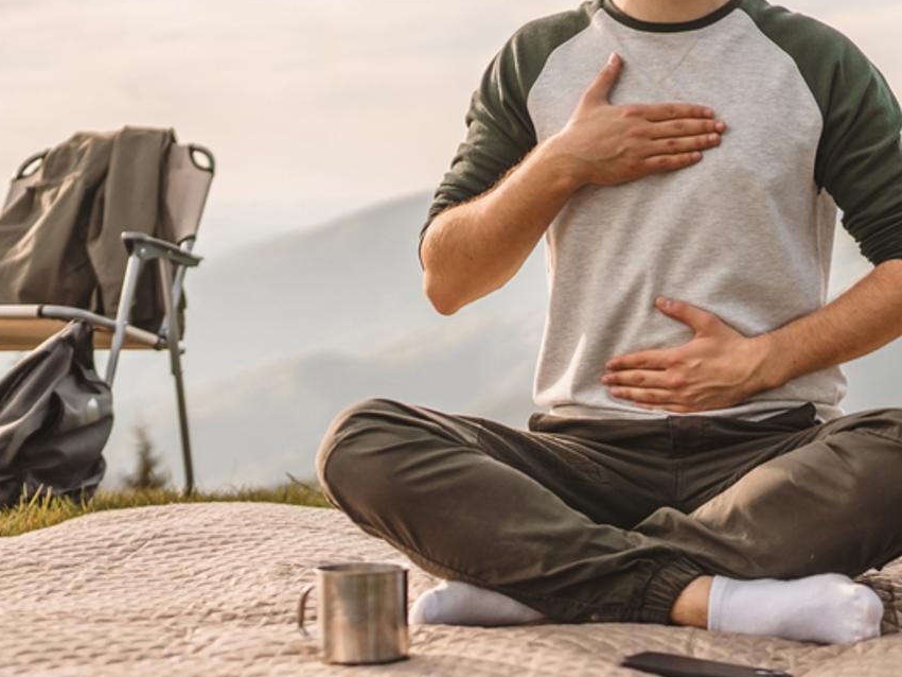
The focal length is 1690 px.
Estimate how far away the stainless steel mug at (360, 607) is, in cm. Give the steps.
Endpoints: (298, 614), (408, 614)
Actual size ≈ 15.1 cm
Size in pixels = 408 − 298 = 110 px
Distance from the camera = focal length × actual size ÷ size in pixels = 1690 × 15.1 ÷ 110 = 232.0 cm
